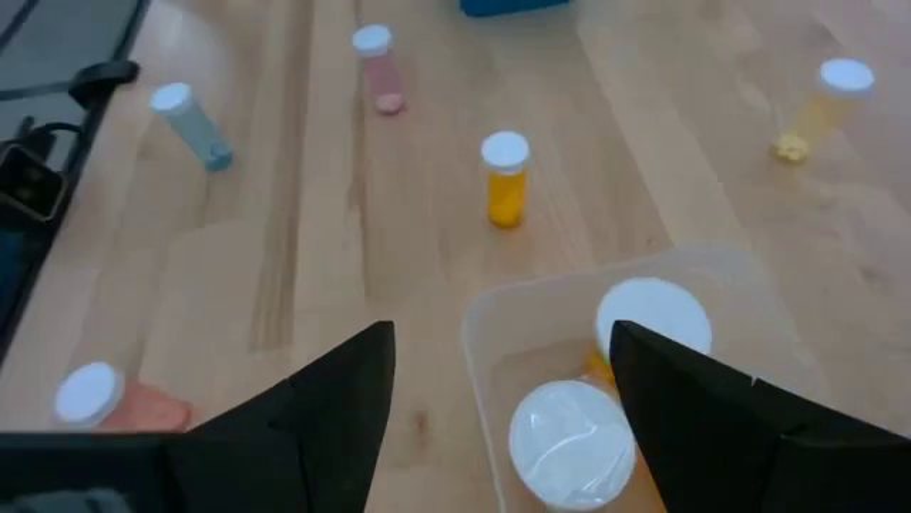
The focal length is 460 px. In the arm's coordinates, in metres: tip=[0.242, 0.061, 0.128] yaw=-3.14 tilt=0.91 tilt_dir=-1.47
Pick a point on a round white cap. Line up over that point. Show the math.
Round white cap: pixel (649, 301)
Going straight down, the gripper lands at: (511, 416)
Gap right in the picture: about 0.060 m
Gap up in the picture: about 0.043 m
Picture right, in the arm's axes = (cos(yaw), sin(yaw)) = (cos(-3.14), sin(-3.14)) = (-1.000, -0.002)
Picture up, in the arm's axes = (-sin(yaw), cos(yaw)) = (0.002, -1.000)
Move = gap right * picture right + gap up * picture up = 0.060 * (-1.000, -0.002) + 0.043 * (0.002, -1.000) = (-0.060, -0.043) m
Target = tip + move = (0.242, 0.061) + (-0.060, -0.043) = (0.182, 0.018) m
Length of the move = sqrt((-0.060)^2 + (-0.043)^2) = 0.074 m
Lined up before the move (within 0.02 m)? 0.074 >= 0.02, so no
